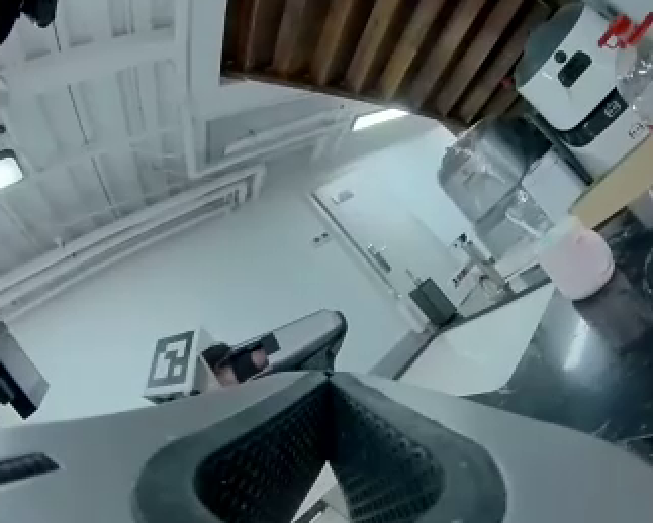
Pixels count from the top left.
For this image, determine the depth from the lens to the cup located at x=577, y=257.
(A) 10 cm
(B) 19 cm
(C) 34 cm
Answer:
C
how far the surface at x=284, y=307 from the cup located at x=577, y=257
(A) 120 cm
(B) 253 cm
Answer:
B
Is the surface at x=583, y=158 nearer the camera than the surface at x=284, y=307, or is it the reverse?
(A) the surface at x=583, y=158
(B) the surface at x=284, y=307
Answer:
A
